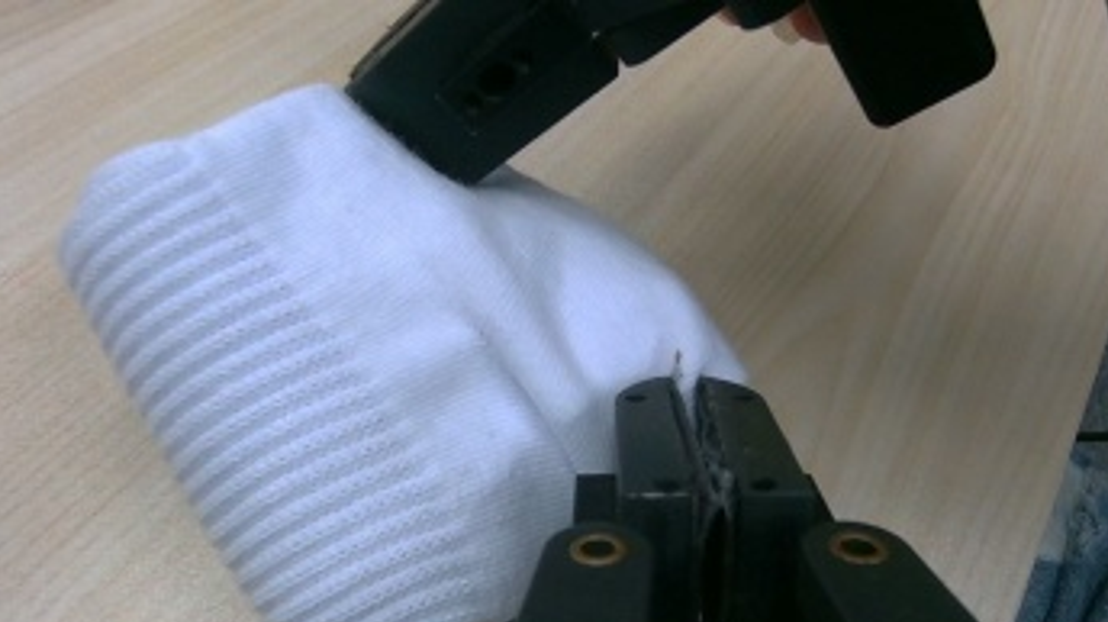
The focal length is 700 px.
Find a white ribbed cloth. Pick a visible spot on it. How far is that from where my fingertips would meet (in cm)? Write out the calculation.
Where the fingertips would meet: pixel (687, 433), depth ~ 11.4 cm
White ribbed cloth: pixel (378, 330), depth ~ 9.3 cm
Forward = object depth - fingertip depth = 9.3 - 11.4 = -2.1 cm
Right of the fingertips ~ -4.3 cm
Down from the fingertips ~ -1.5 cm
Distance = sqrt(forward**2 + right**2 + down**2) = sqrt((-2.1)**2 + (-4.3)**2 + (-1.5)**2) = 5.0 cm
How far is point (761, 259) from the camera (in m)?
0.163
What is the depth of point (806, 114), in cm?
18.6
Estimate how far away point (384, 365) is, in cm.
9.1
